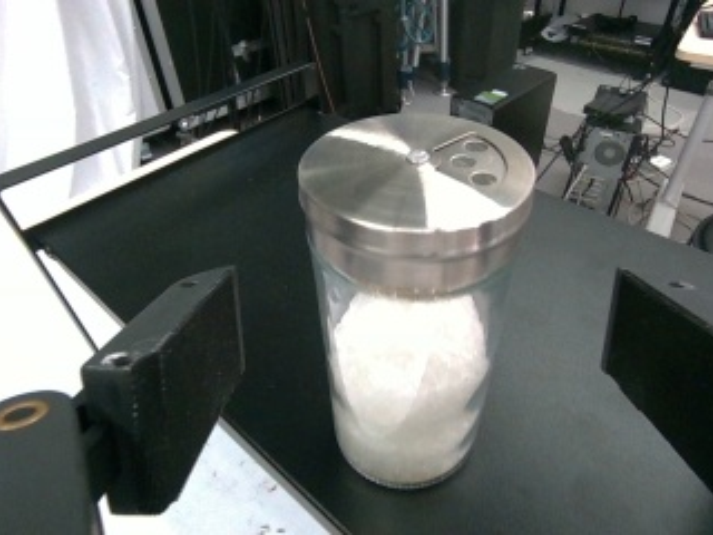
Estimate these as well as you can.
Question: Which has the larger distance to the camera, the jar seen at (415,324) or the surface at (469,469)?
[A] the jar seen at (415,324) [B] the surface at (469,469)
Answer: [B] the surface at (469,469)

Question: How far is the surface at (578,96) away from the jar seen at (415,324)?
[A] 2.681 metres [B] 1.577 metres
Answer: [A] 2.681 metres

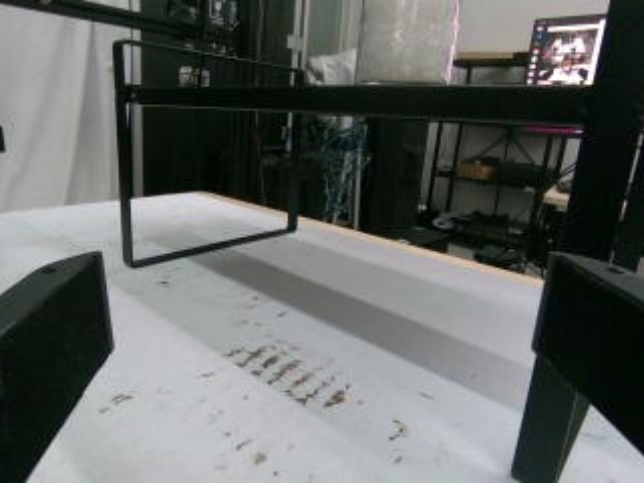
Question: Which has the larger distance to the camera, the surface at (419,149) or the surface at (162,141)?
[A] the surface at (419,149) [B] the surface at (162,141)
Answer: [A] the surface at (419,149)

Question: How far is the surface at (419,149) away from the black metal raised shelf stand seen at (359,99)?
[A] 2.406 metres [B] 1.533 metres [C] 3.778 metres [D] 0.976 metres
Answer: [A] 2.406 metres

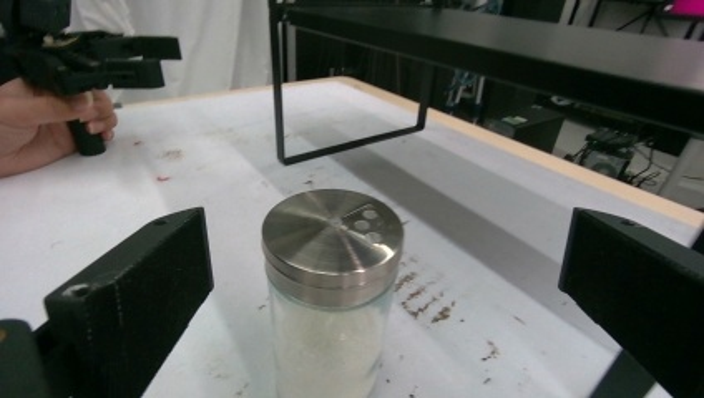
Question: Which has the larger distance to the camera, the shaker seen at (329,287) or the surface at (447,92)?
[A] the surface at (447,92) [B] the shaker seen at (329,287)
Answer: [A] the surface at (447,92)

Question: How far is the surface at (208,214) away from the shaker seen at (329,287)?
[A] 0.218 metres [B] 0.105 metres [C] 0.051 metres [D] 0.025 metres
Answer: [A] 0.218 metres

